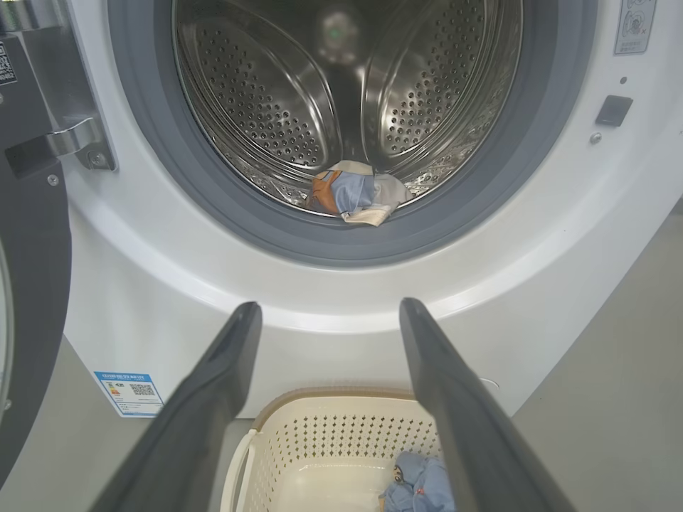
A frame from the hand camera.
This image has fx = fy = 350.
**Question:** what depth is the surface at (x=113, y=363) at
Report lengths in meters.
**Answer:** 0.397 meters.

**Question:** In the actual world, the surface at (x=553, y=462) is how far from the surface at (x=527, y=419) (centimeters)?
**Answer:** 6.5 centimeters.

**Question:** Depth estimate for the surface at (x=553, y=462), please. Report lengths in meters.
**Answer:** 0.488 meters.

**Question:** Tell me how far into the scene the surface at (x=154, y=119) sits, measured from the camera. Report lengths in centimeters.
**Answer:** 24.6 centimeters.

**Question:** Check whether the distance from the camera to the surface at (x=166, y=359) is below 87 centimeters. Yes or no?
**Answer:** Yes.

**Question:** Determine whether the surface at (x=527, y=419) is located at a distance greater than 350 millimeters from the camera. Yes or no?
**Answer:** Yes.

